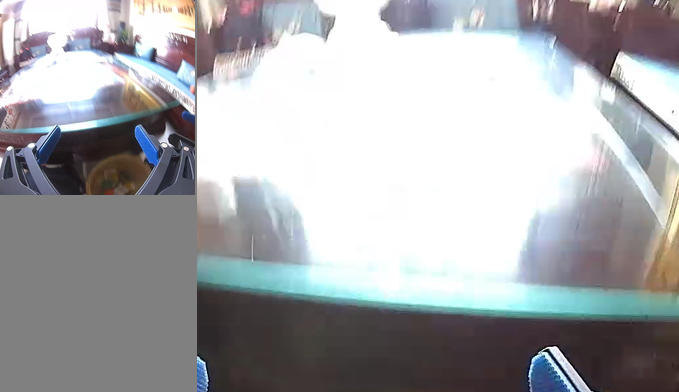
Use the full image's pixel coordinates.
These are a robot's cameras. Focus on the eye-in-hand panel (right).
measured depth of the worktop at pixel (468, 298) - 230 millimeters
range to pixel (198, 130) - 548 millimeters
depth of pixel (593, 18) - 1659 millimeters
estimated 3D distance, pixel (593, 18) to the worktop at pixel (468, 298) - 1823 millimeters
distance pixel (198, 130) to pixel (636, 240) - 596 millimeters
